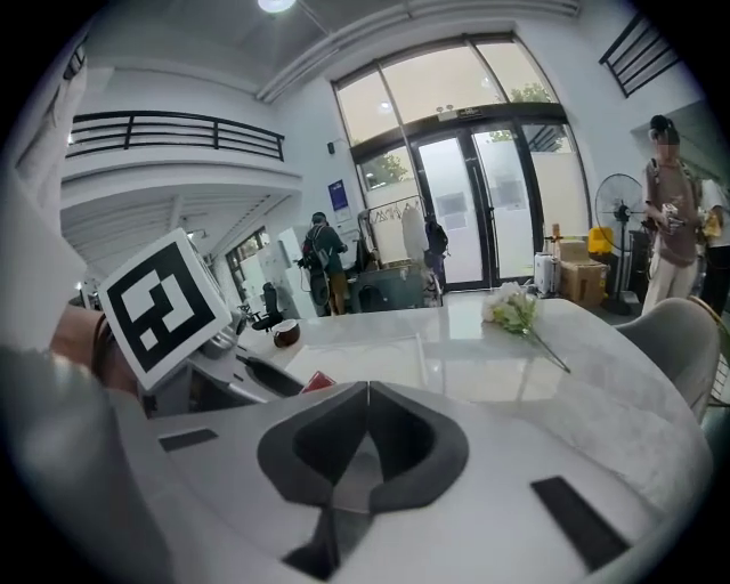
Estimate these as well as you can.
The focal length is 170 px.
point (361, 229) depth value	2.559 meters
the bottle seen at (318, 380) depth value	0.149 meters
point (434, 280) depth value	2.237 meters
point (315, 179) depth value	2.584 meters
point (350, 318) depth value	0.671 meters
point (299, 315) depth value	3.428 meters
